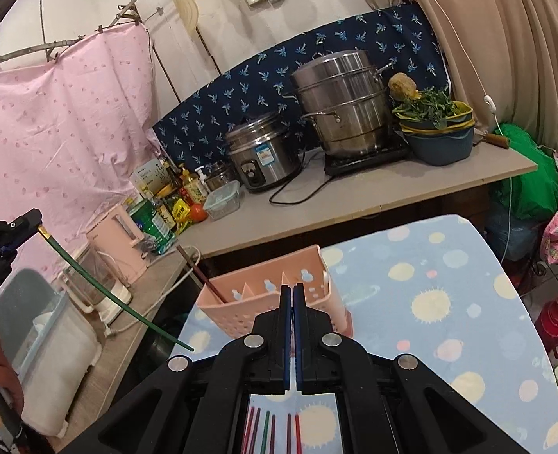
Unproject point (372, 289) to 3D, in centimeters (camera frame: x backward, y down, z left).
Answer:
(-38.3, 10.6, -15.9)

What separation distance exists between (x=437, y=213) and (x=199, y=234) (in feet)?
2.683

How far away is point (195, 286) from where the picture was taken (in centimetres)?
77.9

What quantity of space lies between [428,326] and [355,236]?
36.0 centimetres

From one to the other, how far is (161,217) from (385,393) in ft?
3.227

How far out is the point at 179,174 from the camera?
1.171 m

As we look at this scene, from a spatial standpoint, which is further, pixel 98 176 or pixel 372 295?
pixel 98 176

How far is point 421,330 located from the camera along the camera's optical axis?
0.897 feet

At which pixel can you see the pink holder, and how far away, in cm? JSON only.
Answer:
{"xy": [267, 294], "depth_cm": 27.4}

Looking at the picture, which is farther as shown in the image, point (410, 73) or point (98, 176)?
point (98, 176)

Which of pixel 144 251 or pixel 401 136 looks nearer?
pixel 401 136

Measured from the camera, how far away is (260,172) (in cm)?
85.7

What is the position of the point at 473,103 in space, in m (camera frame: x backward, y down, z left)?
(-0.645, -0.509, -0.771)

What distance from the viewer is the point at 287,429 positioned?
0.794 ft

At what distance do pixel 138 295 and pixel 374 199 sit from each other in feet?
2.326

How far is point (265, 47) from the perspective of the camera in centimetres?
92.3

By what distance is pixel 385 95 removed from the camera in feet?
2.011

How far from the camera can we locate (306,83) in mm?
621
